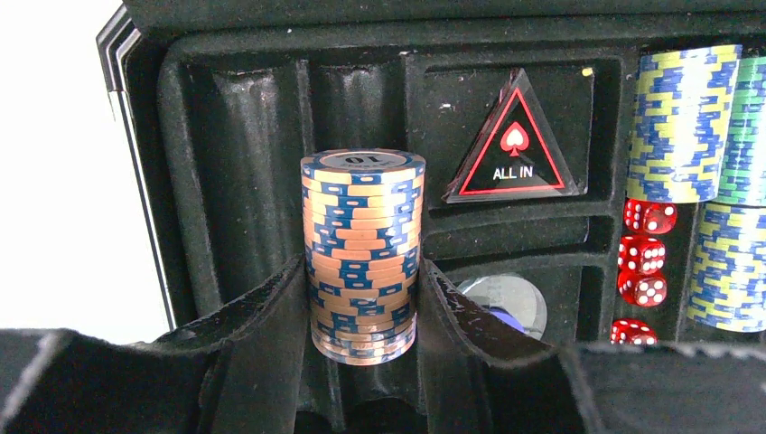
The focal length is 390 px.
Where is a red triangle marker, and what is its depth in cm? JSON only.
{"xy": [514, 167], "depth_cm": 19.2}
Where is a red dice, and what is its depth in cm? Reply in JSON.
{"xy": [649, 217], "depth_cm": 20.0}
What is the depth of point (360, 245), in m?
0.11
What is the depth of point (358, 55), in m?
0.16
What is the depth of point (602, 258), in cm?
20.2
